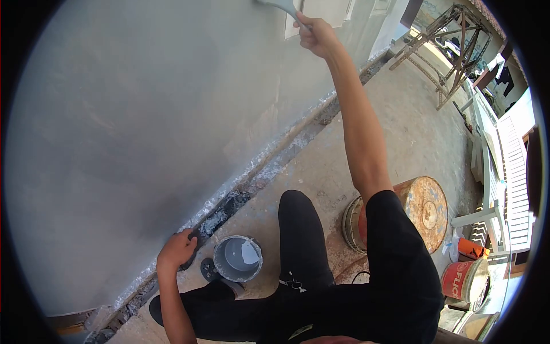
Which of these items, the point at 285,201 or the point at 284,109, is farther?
the point at 284,109

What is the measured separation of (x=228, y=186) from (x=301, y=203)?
40.9 centimetres

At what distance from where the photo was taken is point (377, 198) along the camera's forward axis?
243 millimetres

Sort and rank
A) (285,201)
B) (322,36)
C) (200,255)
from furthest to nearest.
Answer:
(200,255) > (285,201) > (322,36)

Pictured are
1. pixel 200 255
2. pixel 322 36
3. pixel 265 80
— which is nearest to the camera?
pixel 322 36

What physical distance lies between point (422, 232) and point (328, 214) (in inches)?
19.32

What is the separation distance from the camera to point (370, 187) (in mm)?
258

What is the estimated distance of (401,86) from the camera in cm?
117.3

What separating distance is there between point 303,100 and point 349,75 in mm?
686

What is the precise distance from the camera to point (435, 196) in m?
0.394

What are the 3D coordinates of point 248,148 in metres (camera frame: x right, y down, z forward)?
(-0.116, -0.113, 0.823)

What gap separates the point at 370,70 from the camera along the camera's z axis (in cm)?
142.3

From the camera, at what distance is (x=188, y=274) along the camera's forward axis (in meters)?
0.698

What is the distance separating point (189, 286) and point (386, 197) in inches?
36.04

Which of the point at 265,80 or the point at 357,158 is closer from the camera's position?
the point at 357,158

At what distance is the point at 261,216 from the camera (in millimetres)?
822

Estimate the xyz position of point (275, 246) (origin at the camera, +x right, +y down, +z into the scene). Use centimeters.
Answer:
(1.0, 35.1, 78.3)

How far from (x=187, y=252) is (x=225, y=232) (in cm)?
46.8

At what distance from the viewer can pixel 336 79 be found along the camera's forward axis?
28.1cm

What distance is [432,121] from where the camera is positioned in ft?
3.533

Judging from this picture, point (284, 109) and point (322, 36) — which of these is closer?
point (322, 36)

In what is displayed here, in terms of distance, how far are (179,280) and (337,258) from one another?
818mm

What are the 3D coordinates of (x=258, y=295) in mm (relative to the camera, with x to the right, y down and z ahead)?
(-73, 591, 691)
